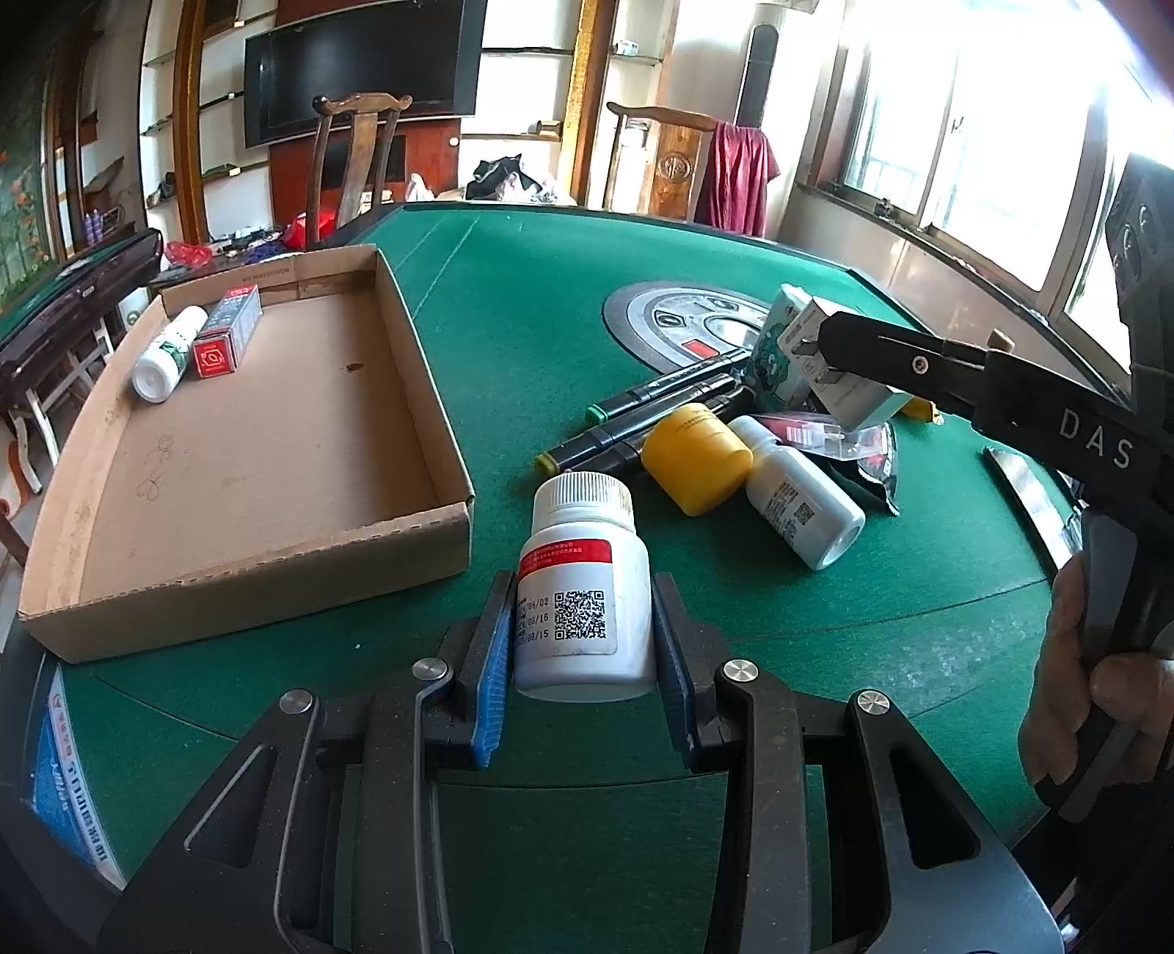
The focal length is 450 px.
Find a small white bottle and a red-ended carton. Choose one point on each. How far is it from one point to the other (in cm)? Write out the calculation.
Small white bottle: at (585, 584), depth ≈ 9.6 cm
Red-ended carton: at (218, 349), depth ≈ 20.1 cm
Gap across the image ≈ 24.4 cm
Depth gap = 20.1 - 9.6 = 10.5 cm
Distance = √(gap across the image² + depth gap²) = √(24.4² + 10.5²) = 26.6 cm
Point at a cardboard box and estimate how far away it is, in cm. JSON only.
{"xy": [303, 481], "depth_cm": 17.4}
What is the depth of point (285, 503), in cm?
16.4
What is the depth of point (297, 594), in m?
0.126
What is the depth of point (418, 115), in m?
1.486
